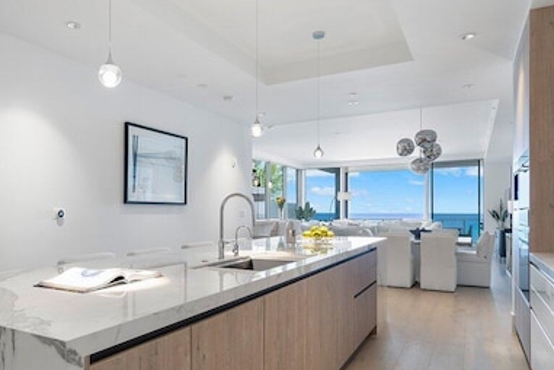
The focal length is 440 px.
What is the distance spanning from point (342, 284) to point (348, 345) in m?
0.48

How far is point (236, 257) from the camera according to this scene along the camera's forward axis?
2.58 metres

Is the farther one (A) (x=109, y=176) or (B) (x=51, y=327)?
(A) (x=109, y=176)

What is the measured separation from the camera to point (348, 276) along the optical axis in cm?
310

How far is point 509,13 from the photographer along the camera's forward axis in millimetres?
3379

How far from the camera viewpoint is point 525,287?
3478 millimetres

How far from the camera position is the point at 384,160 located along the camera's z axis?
526 inches

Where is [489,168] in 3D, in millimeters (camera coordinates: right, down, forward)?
(5295, -403, 12292)

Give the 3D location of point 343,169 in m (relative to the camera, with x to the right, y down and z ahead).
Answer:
(1.97, -0.46, 14.19)

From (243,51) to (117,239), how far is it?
2238 millimetres

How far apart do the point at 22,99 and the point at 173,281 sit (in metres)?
2.56

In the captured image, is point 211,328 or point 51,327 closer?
point 51,327

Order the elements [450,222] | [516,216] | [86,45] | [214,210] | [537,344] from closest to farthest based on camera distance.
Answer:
[537,344] < [86,45] < [516,216] < [214,210] < [450,222]

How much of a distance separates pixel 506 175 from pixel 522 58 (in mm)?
9236

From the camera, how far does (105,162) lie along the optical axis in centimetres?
408

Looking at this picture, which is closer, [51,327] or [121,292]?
[51,327]

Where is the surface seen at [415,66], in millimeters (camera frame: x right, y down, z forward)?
(1242, -1097, 4393)

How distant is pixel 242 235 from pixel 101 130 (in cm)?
326

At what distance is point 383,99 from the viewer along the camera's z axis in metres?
5.64

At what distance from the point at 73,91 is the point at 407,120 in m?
5.83

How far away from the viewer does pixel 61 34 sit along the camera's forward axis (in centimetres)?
319

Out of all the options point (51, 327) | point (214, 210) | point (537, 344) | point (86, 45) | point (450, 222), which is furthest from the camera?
point (450, 222)

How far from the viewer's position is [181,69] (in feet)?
13.6
